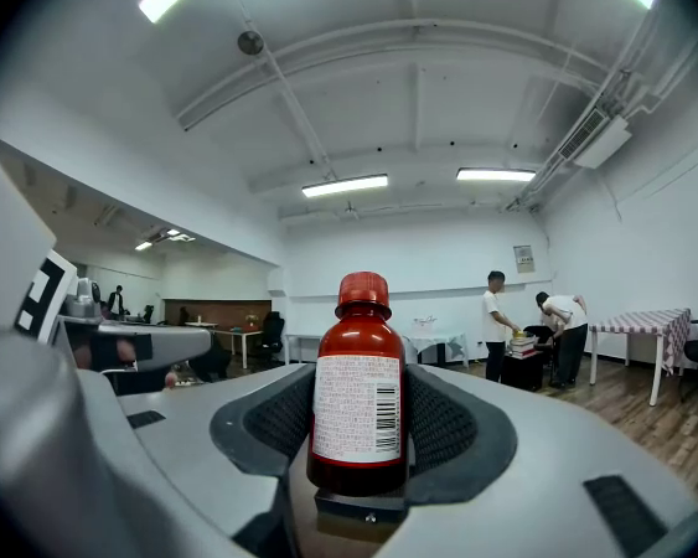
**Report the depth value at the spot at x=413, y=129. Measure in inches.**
86.7 in

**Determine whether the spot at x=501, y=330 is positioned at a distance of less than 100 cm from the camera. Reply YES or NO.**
NO

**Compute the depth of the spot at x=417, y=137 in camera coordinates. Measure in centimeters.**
224.5 cm

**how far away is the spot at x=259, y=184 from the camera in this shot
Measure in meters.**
3.260 m

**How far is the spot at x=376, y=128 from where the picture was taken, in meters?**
2.247 m

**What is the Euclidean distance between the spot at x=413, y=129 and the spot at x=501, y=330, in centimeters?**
303.3 cm

